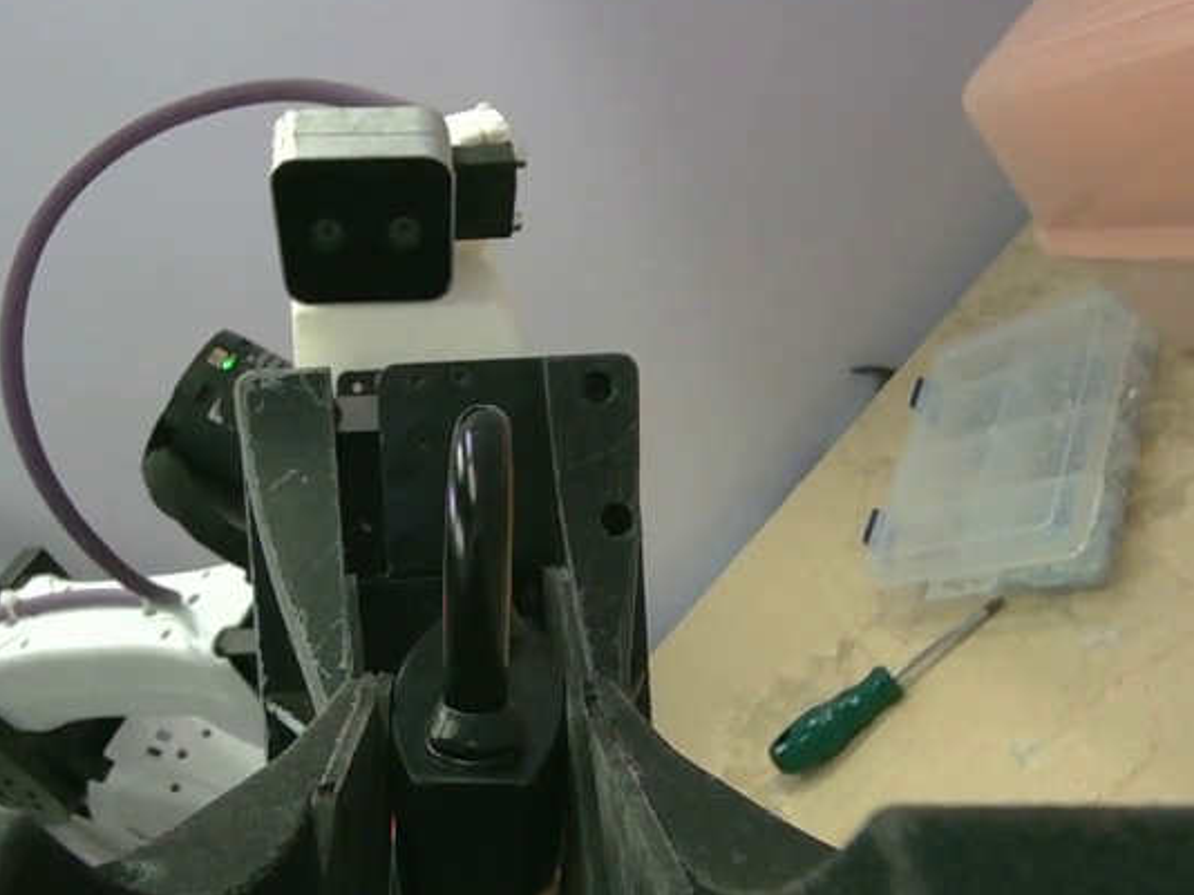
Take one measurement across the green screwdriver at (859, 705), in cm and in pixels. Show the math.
Actual span ≈ 16.0 cm
Edge pixels: (776, 765), (1003, 603)
Apparent span = √((1003 − 776)² + (765 − 603)²) = 279 px
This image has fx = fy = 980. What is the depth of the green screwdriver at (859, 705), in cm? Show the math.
Depth = focal length × actual span ÷ apparent span = 980 × 16.0 ÷ 279 = 56.2 cm
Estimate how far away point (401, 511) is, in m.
0.21
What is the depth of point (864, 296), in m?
0.81
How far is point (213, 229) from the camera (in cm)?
70.5
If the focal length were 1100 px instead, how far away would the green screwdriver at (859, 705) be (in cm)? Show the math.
Depth = focal length × actual span ÷ apparent span = 1100 × 16.0 ÷ 279 = 63.1 cm
